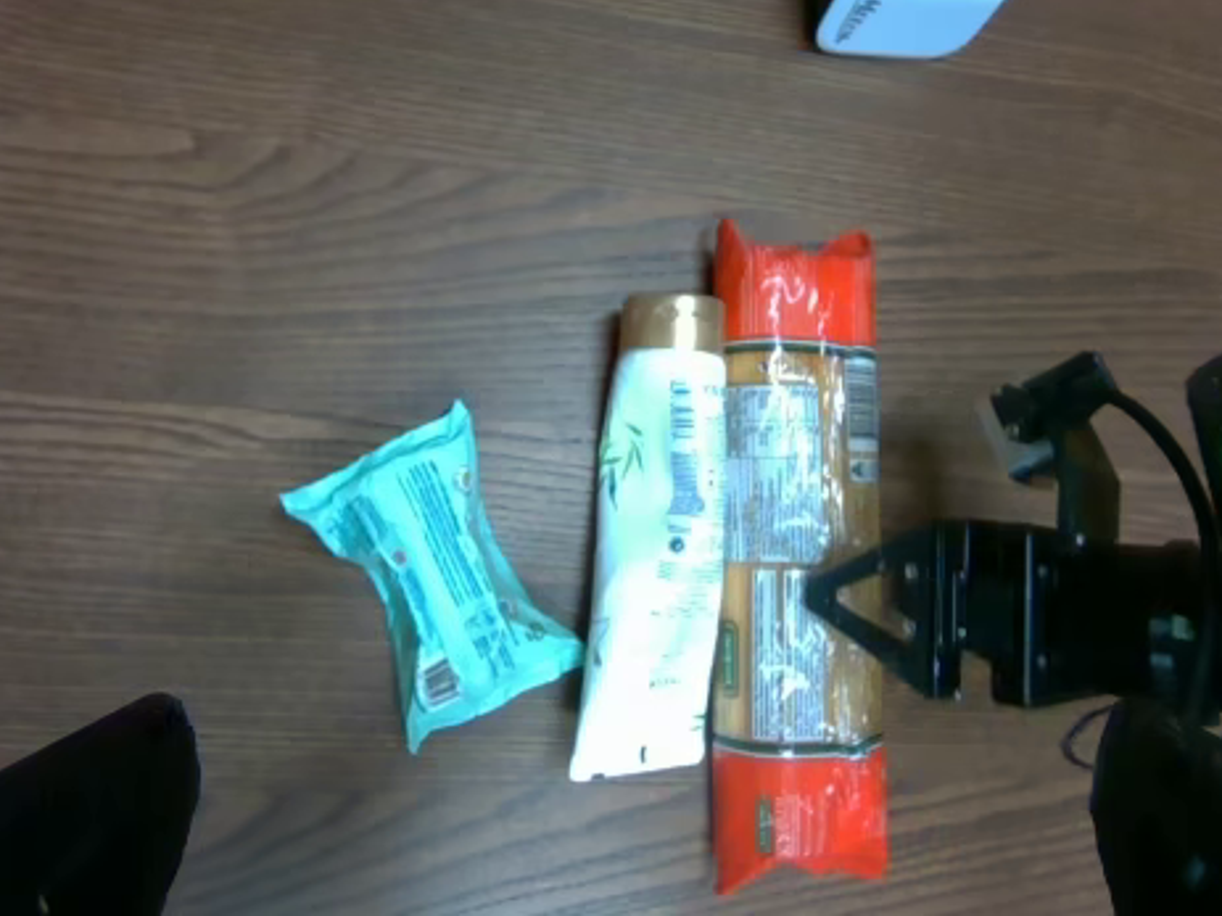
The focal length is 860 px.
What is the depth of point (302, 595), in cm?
37.1
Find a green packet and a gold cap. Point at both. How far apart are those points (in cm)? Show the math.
Green packet: at (397, 516), depth ≈ 35.1 cm
Gold cap: at (671, 320), depth ≈ 37.4 cm
Offset across the image ≈ 14.1 cm
Depth offset = 37.4 - 35.1 = 2.3 cm
Straight-line distance = √(offset across the image² + depth offset²) = √(14.1² + 2.3²) = 14.3 cm
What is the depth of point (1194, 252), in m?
0.493
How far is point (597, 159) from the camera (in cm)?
41.9
